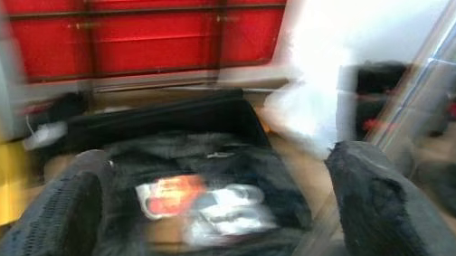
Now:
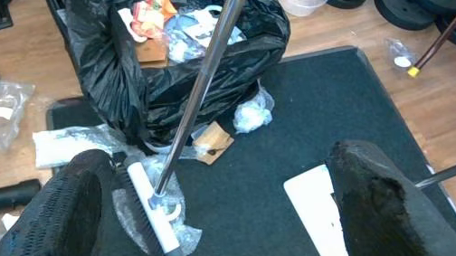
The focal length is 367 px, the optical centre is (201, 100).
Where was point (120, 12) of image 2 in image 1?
[138, 188]
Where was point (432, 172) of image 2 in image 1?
out of view
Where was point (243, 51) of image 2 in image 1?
[260, 243]
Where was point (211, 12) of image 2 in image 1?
[232, 191]
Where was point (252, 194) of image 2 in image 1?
out of view
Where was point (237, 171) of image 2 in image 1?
out of view
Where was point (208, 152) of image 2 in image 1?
out of view
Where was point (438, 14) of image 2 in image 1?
out of view
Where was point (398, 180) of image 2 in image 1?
on the gripper
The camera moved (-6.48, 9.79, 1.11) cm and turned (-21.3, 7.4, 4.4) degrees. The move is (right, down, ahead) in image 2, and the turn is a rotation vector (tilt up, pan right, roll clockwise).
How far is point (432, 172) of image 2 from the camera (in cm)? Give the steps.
Match in image 1: out of view, so can't triangulate
Depth ≈ 95.1 cm
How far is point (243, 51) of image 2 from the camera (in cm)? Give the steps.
Match in image 1: (260, 243)
Lens distortion: small
Corrected for the turn = (260, 243) rotated by (21.3, -7.4, -4.4) degrees = (214, 96)
Parallax in y = 96 − 51 = 45 px
Pixels from centre = 96 − 100 = -4 px
Depth = (focal length × move down − pixels from centre × move ahead) / parallax = (367 × 9.79 − (-4) × 1.11) / 45 = (3592.93 − (-4.44)) / 45 = 3597.37 / 45 = 79.9 cm
